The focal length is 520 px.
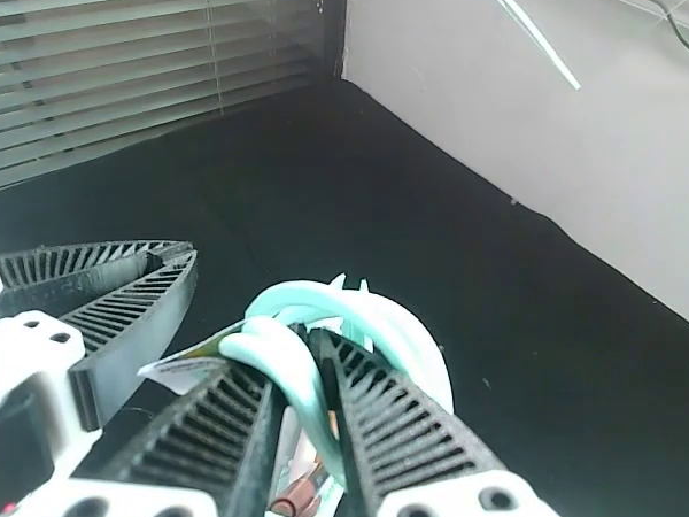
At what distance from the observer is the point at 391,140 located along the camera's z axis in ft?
2.27

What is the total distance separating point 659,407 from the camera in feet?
1.46

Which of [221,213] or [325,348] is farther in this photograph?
[221,213]

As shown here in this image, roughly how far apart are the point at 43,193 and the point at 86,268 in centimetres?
48.2

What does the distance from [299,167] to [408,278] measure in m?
0.21

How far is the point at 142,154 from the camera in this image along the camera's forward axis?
0.64 metres

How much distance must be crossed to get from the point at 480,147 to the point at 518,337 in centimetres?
24.0

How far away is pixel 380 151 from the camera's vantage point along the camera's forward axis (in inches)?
26.62

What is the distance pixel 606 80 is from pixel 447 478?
1.516 feet

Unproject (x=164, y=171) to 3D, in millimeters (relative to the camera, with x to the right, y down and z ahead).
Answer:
(-214, -103, 620)

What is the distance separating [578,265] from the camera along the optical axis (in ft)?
1.79

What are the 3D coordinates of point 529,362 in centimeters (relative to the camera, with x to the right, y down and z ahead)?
(16.9, 9.5, 47.1)

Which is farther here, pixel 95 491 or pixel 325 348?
pixel 325 348

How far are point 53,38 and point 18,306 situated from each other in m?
0.51

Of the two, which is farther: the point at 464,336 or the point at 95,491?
the point at 464,336

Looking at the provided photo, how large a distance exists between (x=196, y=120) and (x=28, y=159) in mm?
207

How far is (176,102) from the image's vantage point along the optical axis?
0.68m

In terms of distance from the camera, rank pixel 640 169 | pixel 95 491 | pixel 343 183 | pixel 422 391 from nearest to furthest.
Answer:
pixel 95 491
pixel 422 391
pixel 640 169
pixel 343 183

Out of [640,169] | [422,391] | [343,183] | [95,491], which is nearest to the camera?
[95,491]

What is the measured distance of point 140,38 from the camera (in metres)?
0.61

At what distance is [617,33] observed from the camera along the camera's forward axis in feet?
1.38

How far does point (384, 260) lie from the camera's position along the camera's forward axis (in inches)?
21.60

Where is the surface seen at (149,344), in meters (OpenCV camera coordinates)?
(-0.056, 0.025, 0.150)
